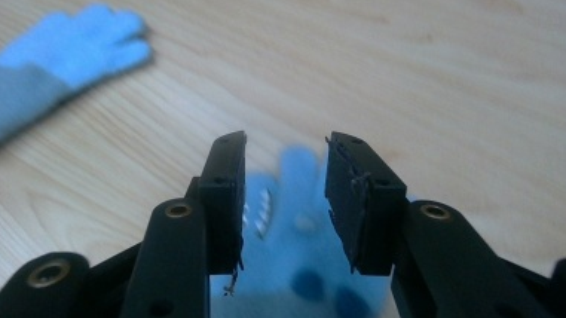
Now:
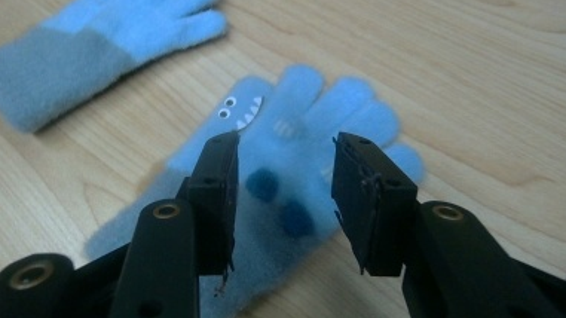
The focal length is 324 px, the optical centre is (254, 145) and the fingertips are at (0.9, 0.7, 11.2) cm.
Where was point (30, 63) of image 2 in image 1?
out of view
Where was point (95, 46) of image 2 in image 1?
[35, 77]
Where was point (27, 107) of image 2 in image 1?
out of view
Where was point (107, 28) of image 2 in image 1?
[45, 61]
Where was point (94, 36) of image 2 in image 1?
[33, 68]
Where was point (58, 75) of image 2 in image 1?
[2, 103]
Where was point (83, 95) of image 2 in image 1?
[26, 119]
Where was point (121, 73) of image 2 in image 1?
[59, 98]
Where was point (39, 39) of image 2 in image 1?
out of view
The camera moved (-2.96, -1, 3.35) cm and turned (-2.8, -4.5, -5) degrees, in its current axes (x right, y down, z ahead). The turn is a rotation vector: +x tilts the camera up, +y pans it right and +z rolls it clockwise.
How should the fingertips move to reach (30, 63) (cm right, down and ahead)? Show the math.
Match in image 1: out of view, so can't triangulate
Depth by eye ~ 15.5 cm
Right of the camera ~ -10.9 cm
Down from the camera ~ -4.0 cm
From the fingertips = (right, down, depth) - fingertips = (-10.9, -4.0, 15.5) - (0.9, 0.7, 11.2) = (-11.8, -4.7, 4.3) cm
Is that point where the fingertips would close? no
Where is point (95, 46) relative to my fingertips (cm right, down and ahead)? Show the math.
Match in image 1: (35, 77)
Lens distortion: small, but the shift is too small to rely on once the turn is undone
Depth by eye ~ 16.0 cm
Right of the camera = (x - centre x) * depth / focal length = (95 - 254) * 16.0 / 324 = -7.9 cm
Down from the camera = (y - centre y) * depth / focal length = (46 - 145) * 16.0 / 324 = -4.9 cm
From the fingertips = (right, down, depth) - fingertips = (-7.9, -4.9, 16.0) - (0.9, 0.7, 11.2) = (-8.8, -5.6, 4.8) cm
Is that point where the fingertips would close? no
